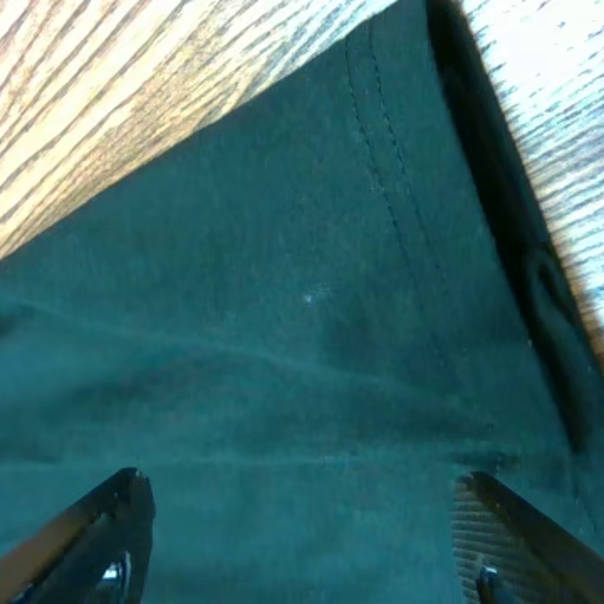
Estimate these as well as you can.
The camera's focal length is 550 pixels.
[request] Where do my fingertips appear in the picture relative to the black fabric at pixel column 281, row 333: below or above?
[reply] Below.
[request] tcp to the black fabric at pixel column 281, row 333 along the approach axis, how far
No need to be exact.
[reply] 3 inches.
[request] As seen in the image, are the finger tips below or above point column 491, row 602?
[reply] Above.
